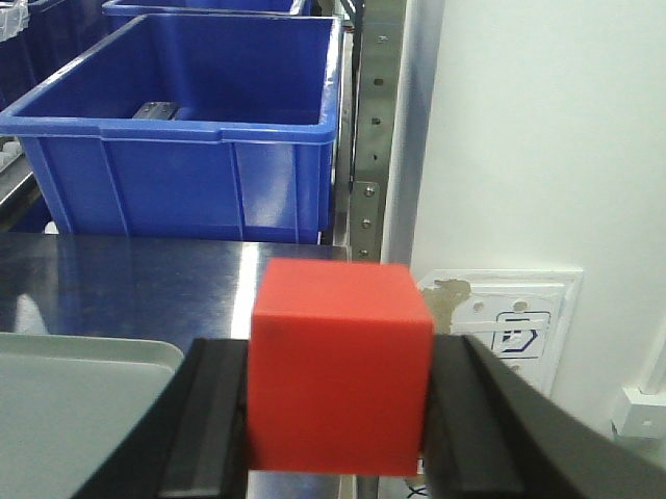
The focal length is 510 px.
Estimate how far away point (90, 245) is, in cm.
57.2
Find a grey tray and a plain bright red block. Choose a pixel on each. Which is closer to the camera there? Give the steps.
Grey tray: at (75, 392), depth ~ 37.8 cm
Plain bright red block: at (340, 340), depth ~ 9.2 cm
Depths: 9.2 < 37.8
Closer: plain bright red block
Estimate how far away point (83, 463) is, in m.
0.324
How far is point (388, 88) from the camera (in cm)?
61.7
